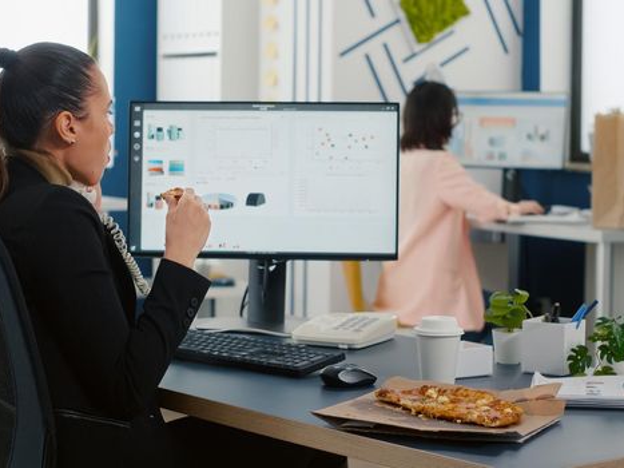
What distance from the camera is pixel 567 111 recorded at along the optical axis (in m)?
4.98

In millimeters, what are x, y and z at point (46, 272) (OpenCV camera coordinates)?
(-329, 47, 1599)

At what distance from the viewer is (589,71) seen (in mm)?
5474

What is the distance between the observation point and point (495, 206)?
4.32m

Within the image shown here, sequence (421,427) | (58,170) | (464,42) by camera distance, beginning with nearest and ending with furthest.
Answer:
(421,427) → (58,170) → (464,42)

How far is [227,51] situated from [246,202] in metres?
2.94

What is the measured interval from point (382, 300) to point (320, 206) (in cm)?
187

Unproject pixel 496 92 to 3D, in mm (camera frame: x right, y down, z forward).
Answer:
(708, -542, 5014)

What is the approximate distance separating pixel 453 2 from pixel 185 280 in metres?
3.67

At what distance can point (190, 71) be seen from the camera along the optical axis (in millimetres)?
5607

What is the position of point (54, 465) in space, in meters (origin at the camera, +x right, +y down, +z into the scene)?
(-0.32, 0.29, 1.59)

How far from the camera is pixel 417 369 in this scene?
6.47ft

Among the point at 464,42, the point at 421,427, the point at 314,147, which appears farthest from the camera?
the point at 464,42

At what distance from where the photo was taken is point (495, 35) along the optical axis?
17.6 feet

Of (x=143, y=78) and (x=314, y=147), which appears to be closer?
(x=314, y=147)

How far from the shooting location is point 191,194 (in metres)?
1.80

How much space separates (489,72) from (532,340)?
3507mm

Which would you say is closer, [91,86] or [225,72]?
[91,86]

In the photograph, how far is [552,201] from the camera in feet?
18.1

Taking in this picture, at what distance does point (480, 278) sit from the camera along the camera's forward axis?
5126 millimetres

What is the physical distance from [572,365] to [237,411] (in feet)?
1.80

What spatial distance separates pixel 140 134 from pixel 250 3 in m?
3.00

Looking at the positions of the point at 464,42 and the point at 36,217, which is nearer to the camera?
the point at 36,217
